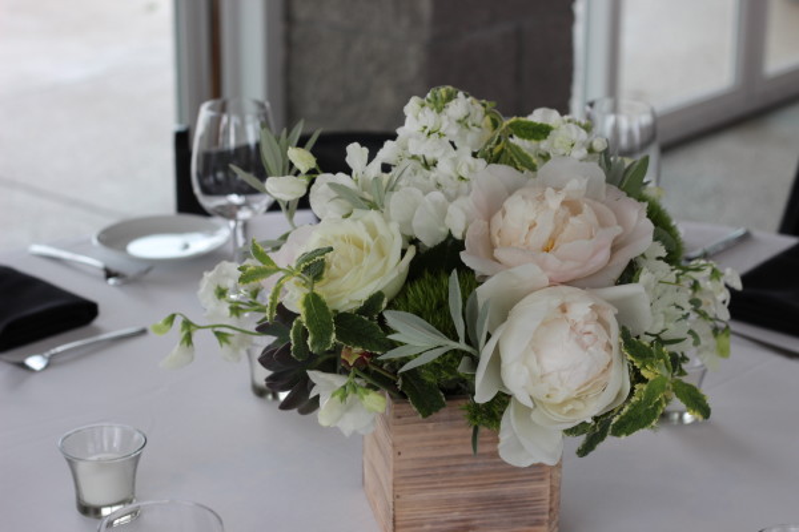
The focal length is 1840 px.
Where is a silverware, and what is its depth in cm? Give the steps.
Location: (48, 354)
Edges: (12, 363), (145, 327)
Size in the image = √((145 − 12)² + (363 − 327)²) = 138 px
Actual size ≈ 13.0 cm
Depth = focal length × actual size ÷ size in the image = 1840 × 13.0 ÷ 138 = 173.3 cm
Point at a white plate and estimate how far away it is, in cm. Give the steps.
Location: (164, 237)
Edges: (95, 240), (229, 234)
Size in the image = √((229 − 95)² + (240 − 234)²) = 134 px
Actual size ≈ 15.2 cm
Depth = focal length × actual size ÷ size in the image = 1840 × 15.2 ÷ 134 = 208.7 cm
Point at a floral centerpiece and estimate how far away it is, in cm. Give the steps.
Location: (473, 282)
Edges: (217, 266), (725, 302)
Size in the image = √((725 − 217)² + (302 − 266)²) = 509 px
Actual size ≈ 37.0 cm
Depth = focal length × actual size ÷ size in the image = 1840 × 37.0 ÷ 509 = 133.8 cm
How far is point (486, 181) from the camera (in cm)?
134.5
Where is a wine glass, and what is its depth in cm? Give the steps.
Location: (225, 153)
Edges: (229, 99), (235, 260)
Size in the image = √((235 − 229)² + (260 − 99)²) = 161 px
Actual size ≈ 16.6 cm
Depth = focal length × actual size ÷ size in the image = 1840 × 16.6 ÷ 161 = 189.7 cm
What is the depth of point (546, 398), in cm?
129.6
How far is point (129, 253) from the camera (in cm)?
200.1
